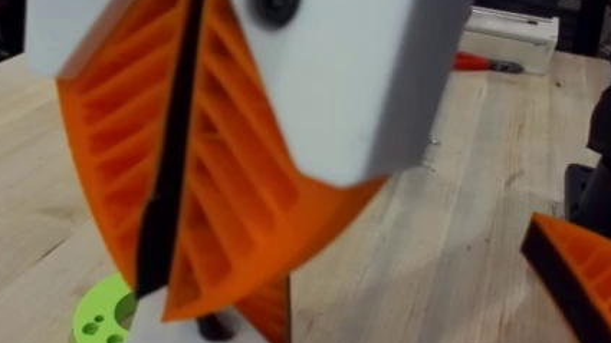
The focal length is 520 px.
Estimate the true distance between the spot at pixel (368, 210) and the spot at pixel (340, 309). My estimate is 12.7 cm.
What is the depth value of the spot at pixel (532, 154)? About 59.8 cm.
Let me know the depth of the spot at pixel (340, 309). The spot at pixel (340, 309) sits about 38.3 cm away.
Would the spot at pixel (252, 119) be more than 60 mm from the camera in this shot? yes
